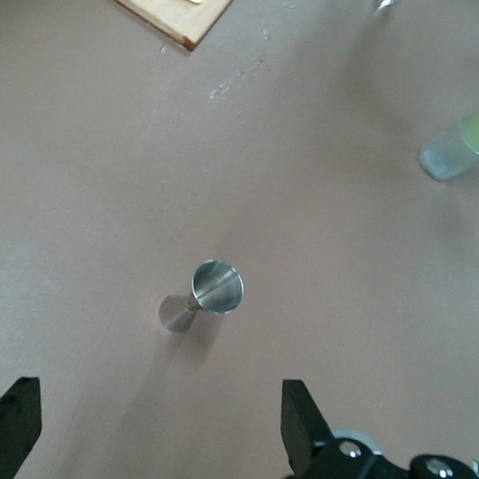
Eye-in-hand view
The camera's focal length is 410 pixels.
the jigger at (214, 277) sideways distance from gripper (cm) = 3.3 right
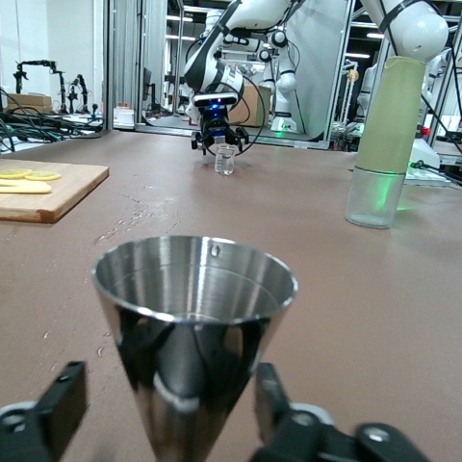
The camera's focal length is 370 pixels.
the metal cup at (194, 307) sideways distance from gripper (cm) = 1.0 right
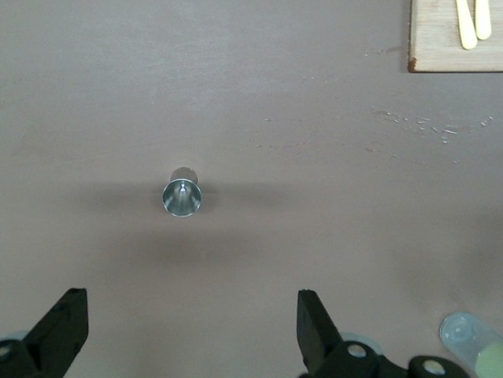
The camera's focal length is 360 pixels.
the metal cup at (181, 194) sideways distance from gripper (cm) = 3.3 left
